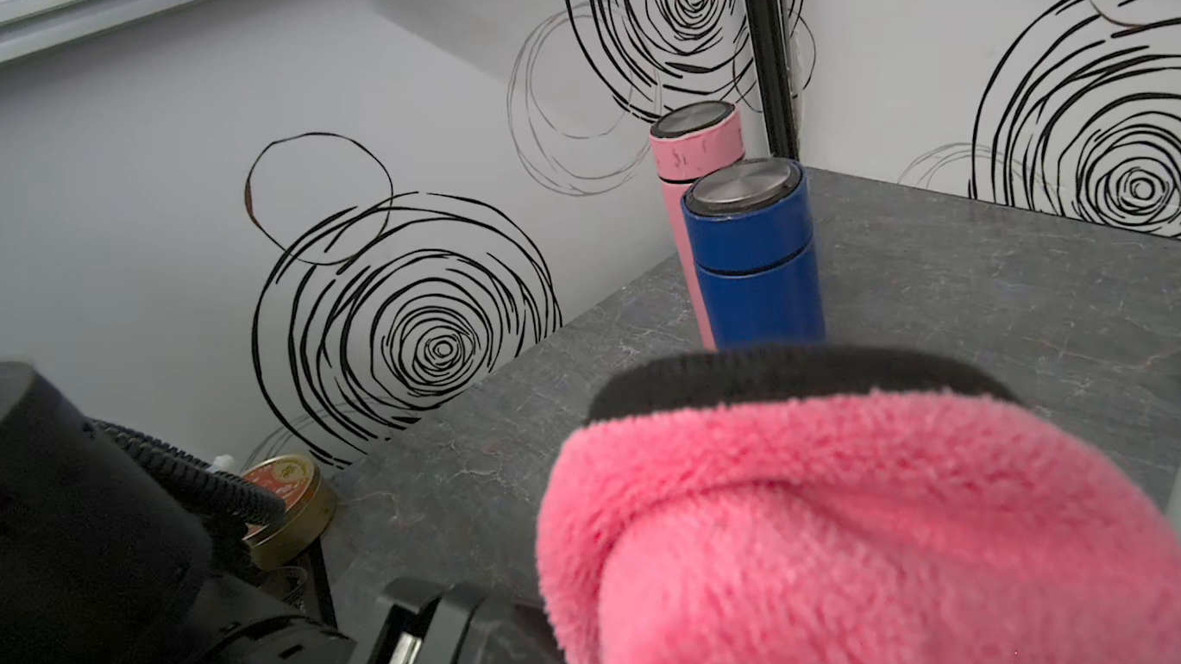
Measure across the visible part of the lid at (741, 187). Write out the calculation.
Actual span ~ 5.7 cm
Edge pixels: (686, 206), (798, 169)
Apparent span = sqrt((798 - 686)**2 + (206 - 169)**2) = 118 px
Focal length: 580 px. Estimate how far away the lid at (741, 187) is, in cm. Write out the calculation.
Distance = focal length * actual span / apparent span = 580 * 5.7 / 118 = 28.0 cm
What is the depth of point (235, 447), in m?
0.573
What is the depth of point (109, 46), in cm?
43.6
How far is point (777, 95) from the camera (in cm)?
81.0
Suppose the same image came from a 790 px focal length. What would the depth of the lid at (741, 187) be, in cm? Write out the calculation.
Distance = focal length * actual span / apparent span = 790 * 5.7 / 118 = 38.2 cm
